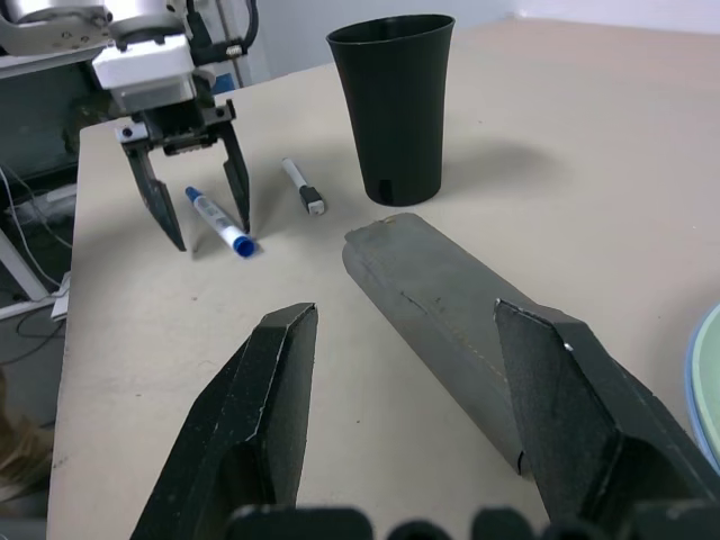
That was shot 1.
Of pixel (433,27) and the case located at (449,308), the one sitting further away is pixel (433,27).
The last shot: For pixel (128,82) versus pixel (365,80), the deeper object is pixel (365,80).
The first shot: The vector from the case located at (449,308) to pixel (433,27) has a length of 20.7 cm.
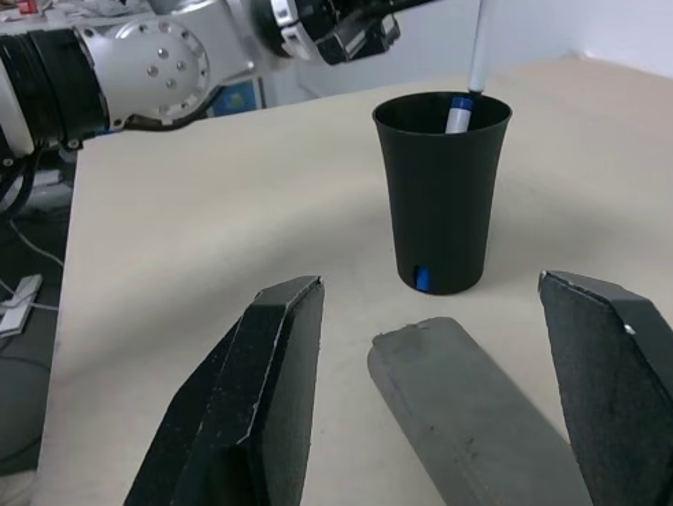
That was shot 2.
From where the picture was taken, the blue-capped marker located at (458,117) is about 32.1 cm away.
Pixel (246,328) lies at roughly 7.6 cm from the camera.
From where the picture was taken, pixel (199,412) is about 6.6 cm away.
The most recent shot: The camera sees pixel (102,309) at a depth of 35.7 cm.
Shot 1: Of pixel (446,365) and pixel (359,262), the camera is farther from pixel (359,262).
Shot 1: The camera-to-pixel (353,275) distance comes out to 24.5 cm.
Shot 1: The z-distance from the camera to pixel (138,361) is 24.0 cm.
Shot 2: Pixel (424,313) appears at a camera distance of 32.8 cm.
